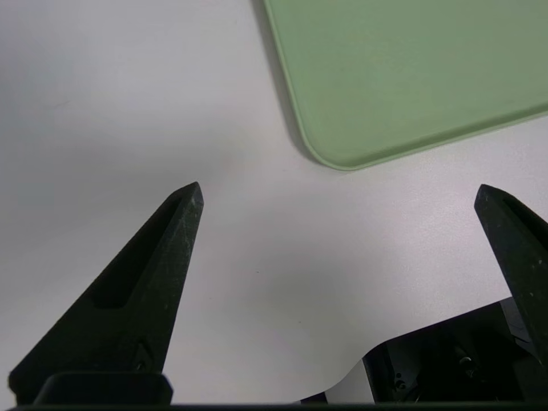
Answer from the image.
depth from camera for the spot at (201,391) -> About 28.5 centimeters.
How distant is the spot at (201,391) from the spot at (362,330)? -> About 13.2 centimeters.
Guess how far the spot at (182,306) is from the lens. -> About 27.6 centimeters.
how far the spot at (534,174) from the spot at (182,306) -> About 29.6 centimeters.
